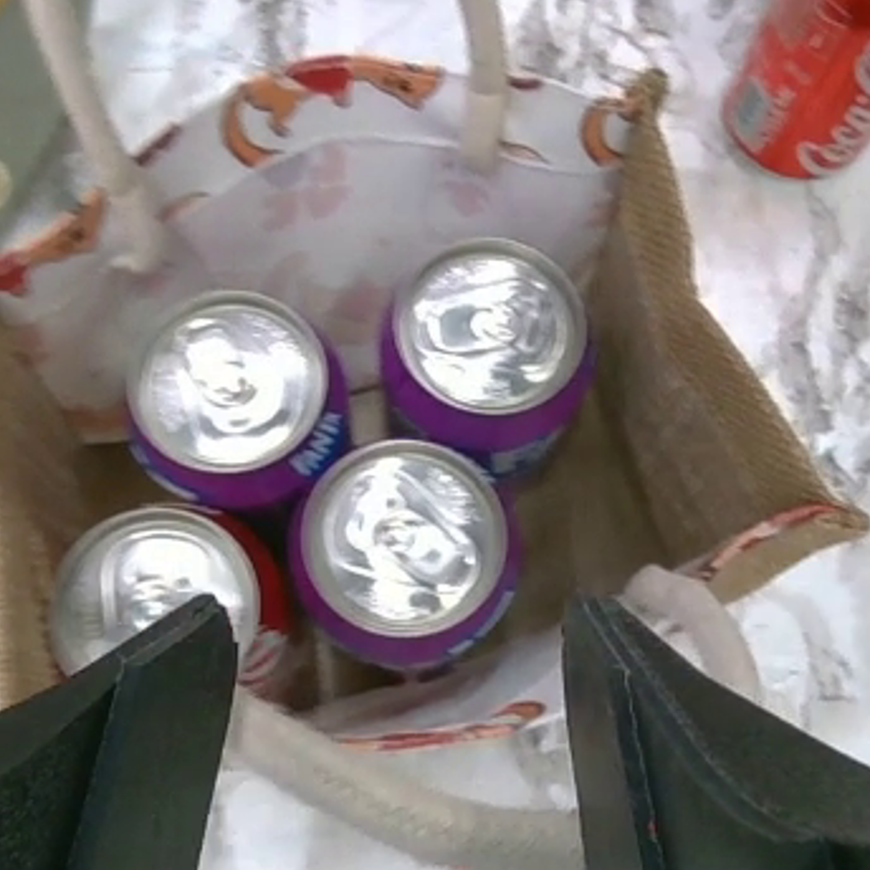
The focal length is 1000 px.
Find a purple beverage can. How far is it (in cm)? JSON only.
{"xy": [403, 542], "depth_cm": 26.8}
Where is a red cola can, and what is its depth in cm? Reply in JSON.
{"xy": [866, 11], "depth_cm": 33.0}
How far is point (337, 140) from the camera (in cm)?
29.6
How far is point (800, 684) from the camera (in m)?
0.378
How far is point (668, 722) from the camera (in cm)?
9.3
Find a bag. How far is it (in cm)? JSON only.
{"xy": [279, 178], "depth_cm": 30.1}
